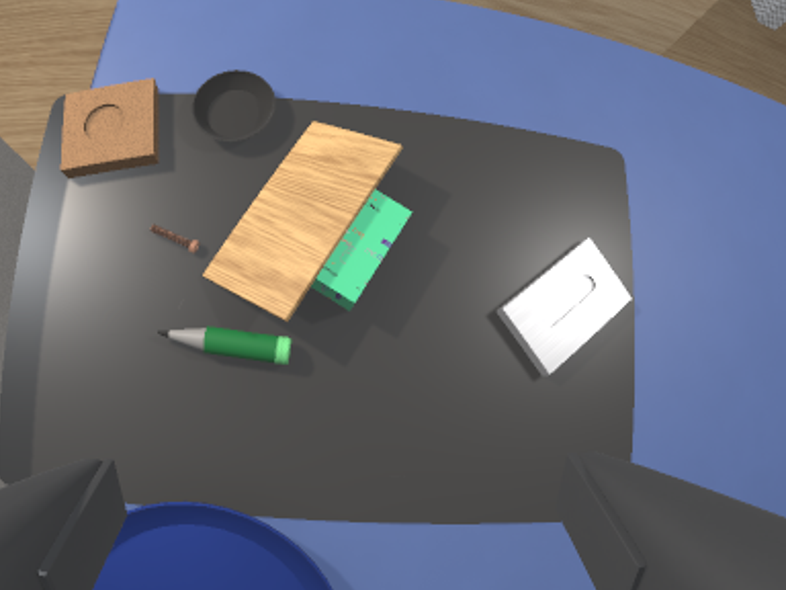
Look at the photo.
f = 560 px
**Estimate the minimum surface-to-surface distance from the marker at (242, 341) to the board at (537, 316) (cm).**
15 cm

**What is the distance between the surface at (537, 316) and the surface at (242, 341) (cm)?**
21 cm

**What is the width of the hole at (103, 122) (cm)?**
3 cm

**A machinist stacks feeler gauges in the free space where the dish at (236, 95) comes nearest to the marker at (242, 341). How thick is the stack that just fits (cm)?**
13 cm

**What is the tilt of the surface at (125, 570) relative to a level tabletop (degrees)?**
0 deg

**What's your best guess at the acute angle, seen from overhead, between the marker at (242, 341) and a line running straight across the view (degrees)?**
7 deg

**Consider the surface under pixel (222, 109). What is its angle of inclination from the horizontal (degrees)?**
1 deg

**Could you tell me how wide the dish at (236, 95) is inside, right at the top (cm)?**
6 cm

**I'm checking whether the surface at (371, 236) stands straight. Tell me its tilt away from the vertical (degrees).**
90 deg

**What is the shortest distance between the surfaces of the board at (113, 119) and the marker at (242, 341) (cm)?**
13 cm

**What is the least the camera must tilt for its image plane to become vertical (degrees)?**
75 deg

